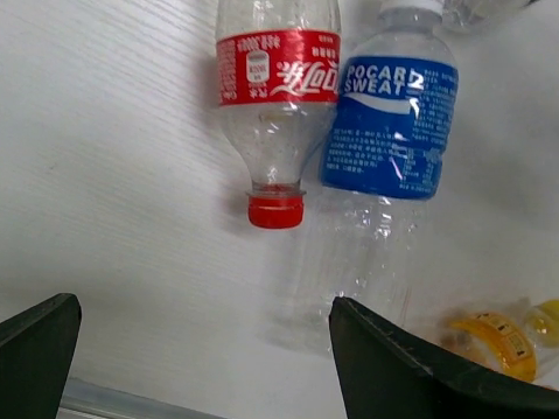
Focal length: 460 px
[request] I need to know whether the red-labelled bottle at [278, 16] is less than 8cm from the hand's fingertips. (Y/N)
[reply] N.
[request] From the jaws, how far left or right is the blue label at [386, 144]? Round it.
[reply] Right: 9cm.
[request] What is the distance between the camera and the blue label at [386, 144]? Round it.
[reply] 22cm.
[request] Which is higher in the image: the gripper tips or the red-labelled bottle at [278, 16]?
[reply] The red-labelled bottle at [278, 16].
